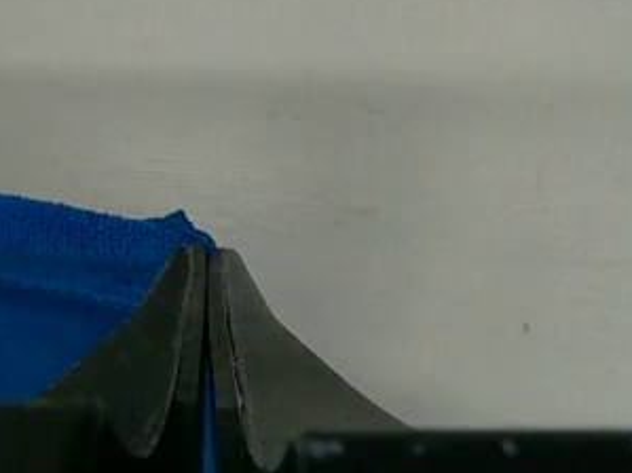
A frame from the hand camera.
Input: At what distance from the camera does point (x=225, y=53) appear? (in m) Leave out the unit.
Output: 0.510
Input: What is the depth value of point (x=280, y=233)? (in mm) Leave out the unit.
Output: 492
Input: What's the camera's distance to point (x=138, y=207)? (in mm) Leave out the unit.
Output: 517
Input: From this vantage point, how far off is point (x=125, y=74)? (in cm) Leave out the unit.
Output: 52.7
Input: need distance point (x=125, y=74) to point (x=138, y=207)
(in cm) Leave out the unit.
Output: 8.9
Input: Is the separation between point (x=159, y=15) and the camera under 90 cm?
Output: Yes
